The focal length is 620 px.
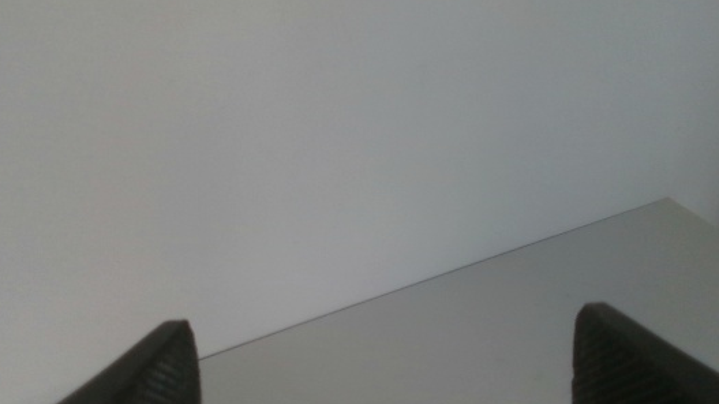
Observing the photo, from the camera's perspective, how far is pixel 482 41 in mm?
586

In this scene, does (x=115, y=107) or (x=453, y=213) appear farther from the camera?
(x=453, y=213)

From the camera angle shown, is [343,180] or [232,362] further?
[232,362]

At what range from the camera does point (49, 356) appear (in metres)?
0.578

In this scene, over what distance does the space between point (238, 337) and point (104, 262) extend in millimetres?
175

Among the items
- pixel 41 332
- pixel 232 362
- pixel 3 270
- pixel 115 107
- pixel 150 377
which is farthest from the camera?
pixel 232 362

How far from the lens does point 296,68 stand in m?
0.519

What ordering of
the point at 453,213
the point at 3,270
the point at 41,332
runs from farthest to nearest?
the point at 453,213
the point at 41,332
the point at 3,270

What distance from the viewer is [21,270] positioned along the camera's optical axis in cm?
51.9

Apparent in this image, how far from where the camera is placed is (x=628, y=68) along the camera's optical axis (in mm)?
692

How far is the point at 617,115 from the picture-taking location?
0.727m

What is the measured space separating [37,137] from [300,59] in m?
0.208

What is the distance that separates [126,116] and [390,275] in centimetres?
34.7

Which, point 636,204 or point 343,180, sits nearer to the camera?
point 343,180

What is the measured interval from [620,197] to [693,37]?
0.217 m

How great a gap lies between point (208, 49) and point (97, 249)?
19.9 cm

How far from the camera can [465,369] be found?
62.8cm

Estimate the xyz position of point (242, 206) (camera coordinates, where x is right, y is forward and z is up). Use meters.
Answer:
(-0.108, 0.574, -0.004)

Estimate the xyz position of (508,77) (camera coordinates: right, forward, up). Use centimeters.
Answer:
(15.1, 62.4, 12.7)

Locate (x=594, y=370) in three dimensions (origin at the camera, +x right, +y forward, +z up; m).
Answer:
(0.042, 0.109, -0.030)

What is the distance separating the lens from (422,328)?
677 millimetres

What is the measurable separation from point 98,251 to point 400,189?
11.50 inches

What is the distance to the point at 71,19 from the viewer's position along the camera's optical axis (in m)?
0.429
